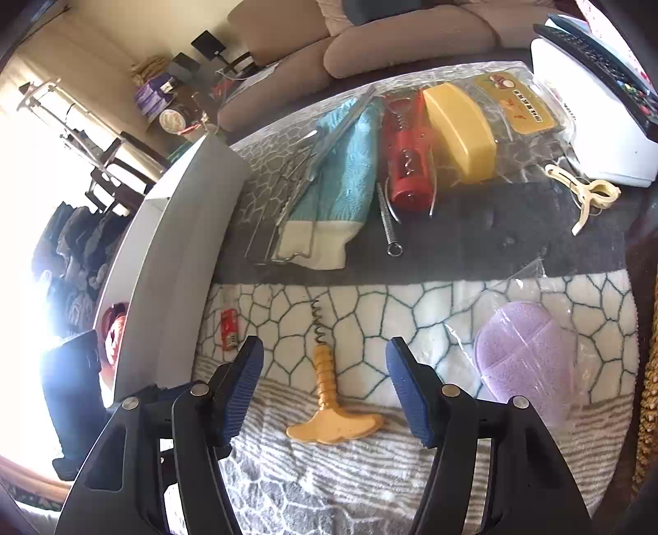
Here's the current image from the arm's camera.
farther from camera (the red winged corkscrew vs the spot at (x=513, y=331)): the red winged corkscrew
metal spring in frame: 1
